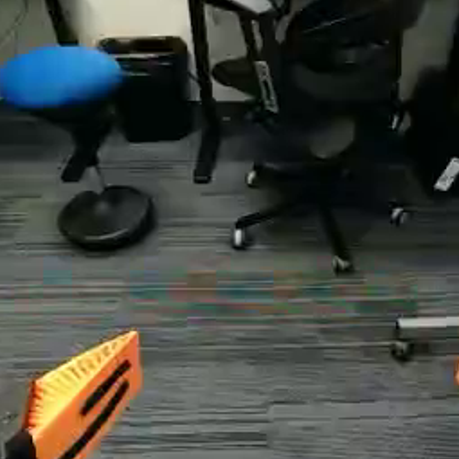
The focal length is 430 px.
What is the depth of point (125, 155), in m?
1.951
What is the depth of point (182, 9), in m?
1.894
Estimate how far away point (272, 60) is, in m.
1.058
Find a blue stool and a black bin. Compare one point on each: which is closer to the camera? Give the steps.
Blue stool: pixel (63, 83), depth ≈ 110.6 cm
Black bin: pixel (152, 101), depth ≈ 191.8 cm
Compare the depths: 110.6 < 191.8
Closer: blue stool
